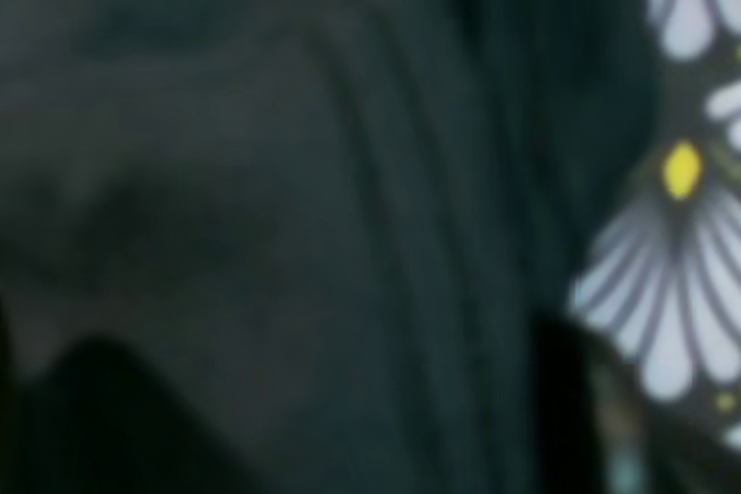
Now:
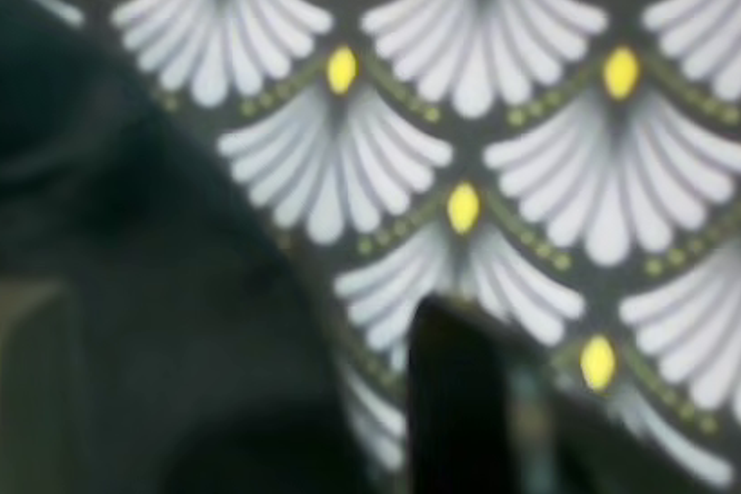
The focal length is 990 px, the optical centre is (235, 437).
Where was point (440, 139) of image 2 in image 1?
out of view
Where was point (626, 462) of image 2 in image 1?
on the gripper
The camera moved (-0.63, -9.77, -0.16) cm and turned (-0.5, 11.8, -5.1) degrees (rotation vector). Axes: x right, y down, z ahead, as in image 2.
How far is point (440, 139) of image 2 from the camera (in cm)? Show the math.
In image 1: out of view, so can't triangulate
Estimated depth ≈ 14.4 cm
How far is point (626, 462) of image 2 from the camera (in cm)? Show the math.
In image 1: it moves with the camera, so can't triangulate
Estimated depth ≈ 8.3 cm
